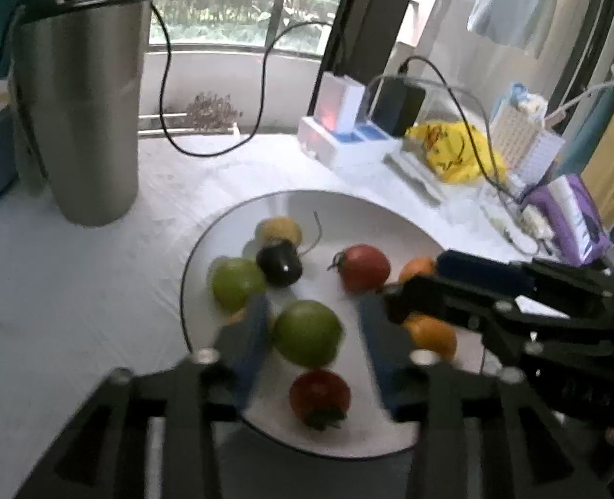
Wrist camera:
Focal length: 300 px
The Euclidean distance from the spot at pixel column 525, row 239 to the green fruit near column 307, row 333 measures 33.0 cm.
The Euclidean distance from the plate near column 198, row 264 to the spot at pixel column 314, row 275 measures 7.6 cm.
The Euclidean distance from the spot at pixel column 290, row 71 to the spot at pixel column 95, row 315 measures 180.6 cm.
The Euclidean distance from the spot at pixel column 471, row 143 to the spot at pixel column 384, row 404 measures 30.1 cm.
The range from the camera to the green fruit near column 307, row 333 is 10.3 cm.
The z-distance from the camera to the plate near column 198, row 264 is 14.8 cm.
